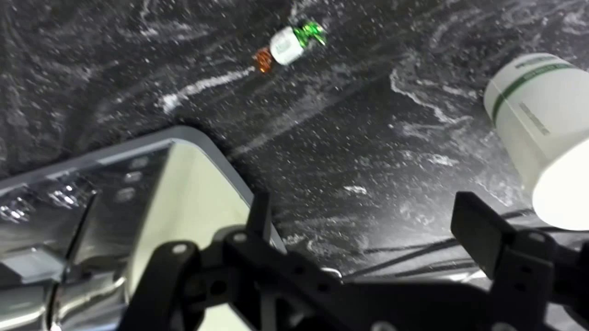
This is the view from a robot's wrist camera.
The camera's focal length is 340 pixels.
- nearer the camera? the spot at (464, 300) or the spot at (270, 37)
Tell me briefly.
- The spot at (464, 300), I think.
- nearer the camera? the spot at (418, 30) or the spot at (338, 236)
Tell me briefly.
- The spot at (418, 30), I think.
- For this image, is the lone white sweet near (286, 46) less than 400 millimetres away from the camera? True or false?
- True
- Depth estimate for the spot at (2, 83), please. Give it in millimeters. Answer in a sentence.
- The camera is 275 millimetres from the spot at (2, 83).
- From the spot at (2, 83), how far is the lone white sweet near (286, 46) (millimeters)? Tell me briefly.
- Around 236 millimetres.
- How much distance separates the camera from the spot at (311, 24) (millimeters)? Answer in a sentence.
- It's 245 millimetres away.
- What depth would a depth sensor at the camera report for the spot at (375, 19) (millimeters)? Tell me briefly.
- Estimated at 243 millimetres.
